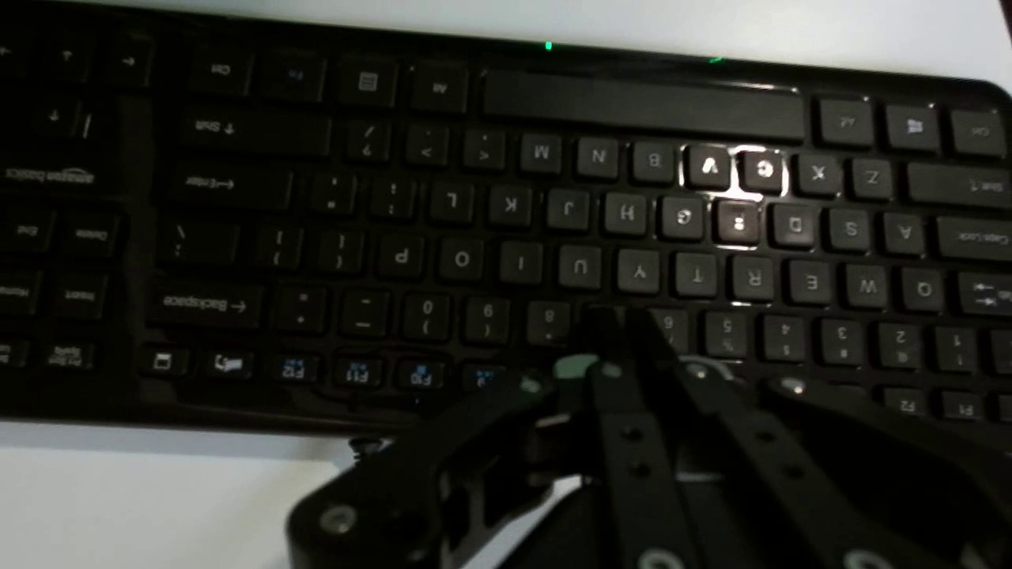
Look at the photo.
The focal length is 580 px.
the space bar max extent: 10.9 cm
